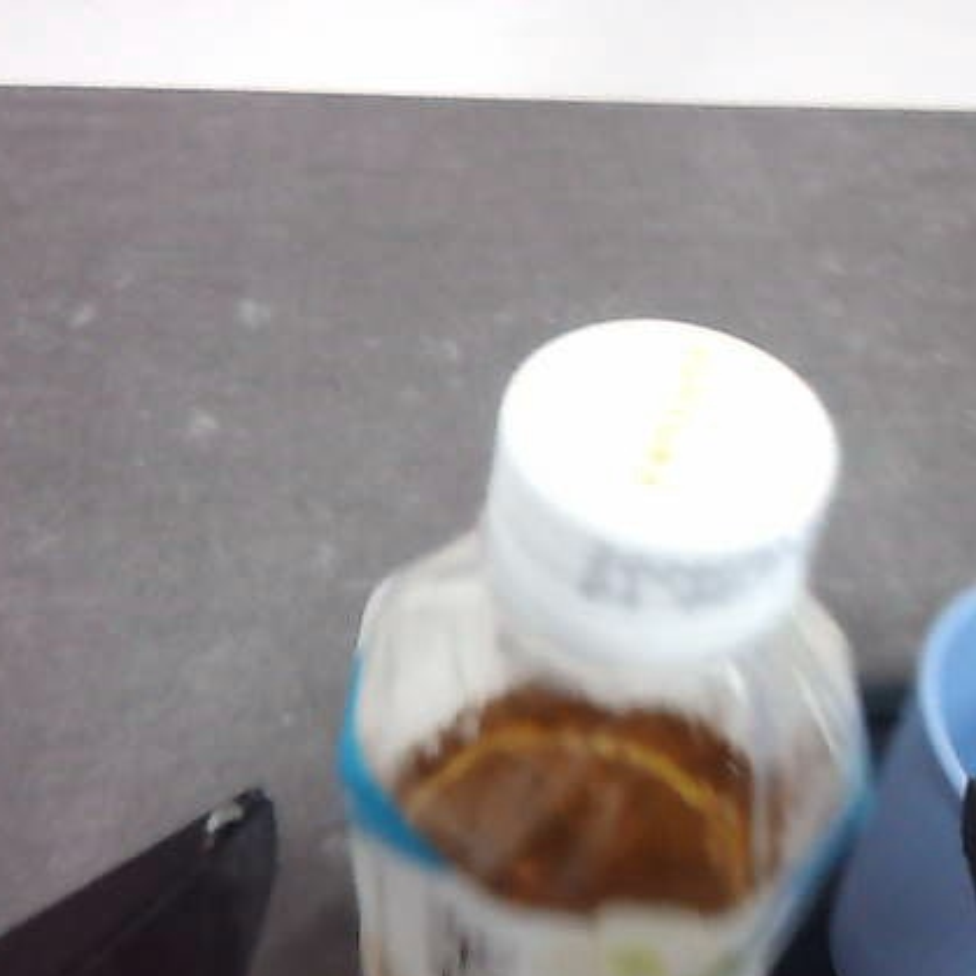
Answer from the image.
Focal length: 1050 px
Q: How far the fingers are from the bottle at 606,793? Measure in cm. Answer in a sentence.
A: The Euclidean distance from the gripper fingertips to the bottle at 606,793 is 0.9 cm.
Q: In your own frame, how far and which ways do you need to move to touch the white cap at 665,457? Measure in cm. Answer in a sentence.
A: Using the gripper's own axes, the move from the fingertips to the white cap at 665,457 is 0.3 cm right, 4.4 cm up and 0.5 cm back.
